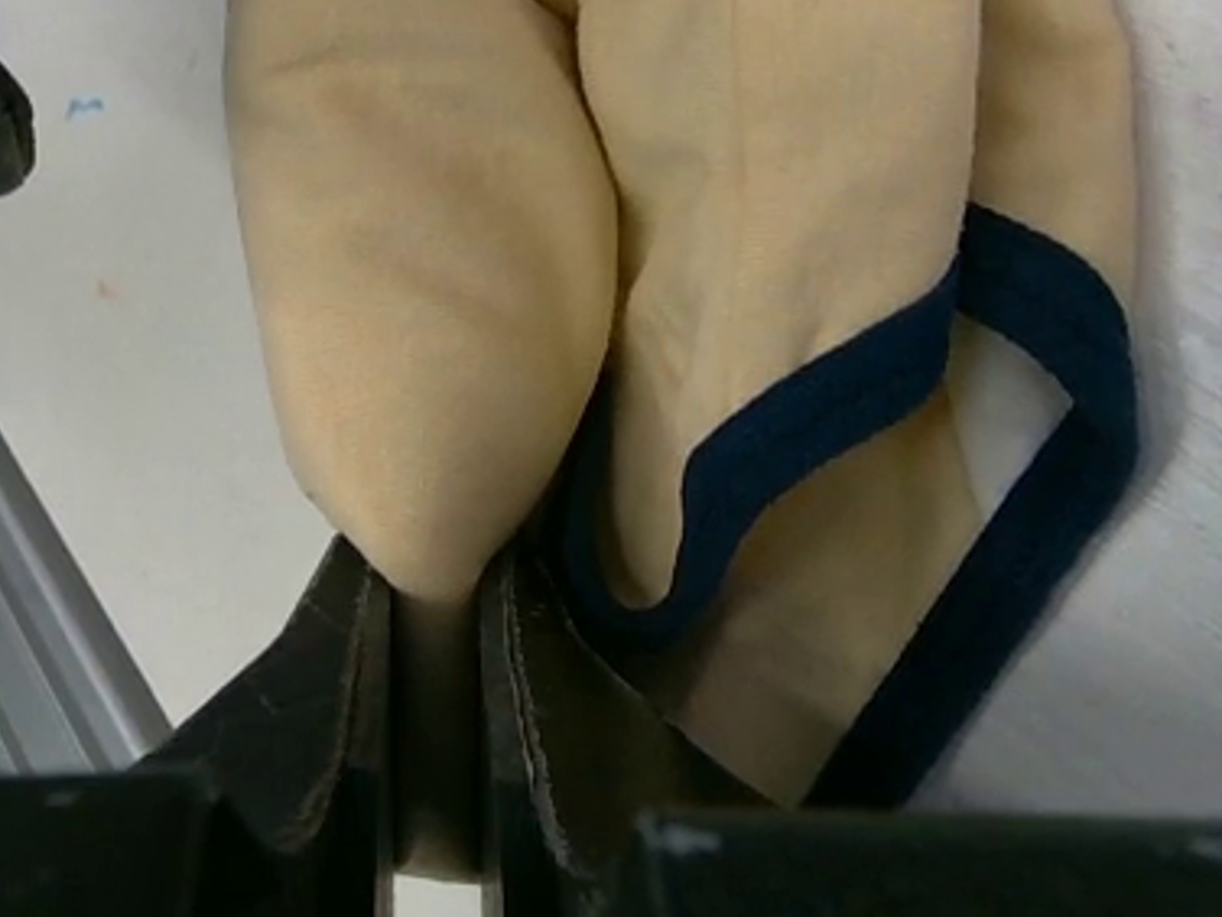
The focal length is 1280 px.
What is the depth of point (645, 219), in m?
0.125
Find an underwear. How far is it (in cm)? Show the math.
Position in the image: (752, 131)
Opposite edges: (250, 288), (1131, 137)
Apparent size = √((1131 - 250)² + (288 - 137)²) = 894 px
Actual size ≈ 8.0 cm
Distance = focal length × actual size / apparent size = 1280 × 8.0 / 894 = 11.5 cm
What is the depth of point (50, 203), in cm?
26.4
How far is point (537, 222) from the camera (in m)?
0.125
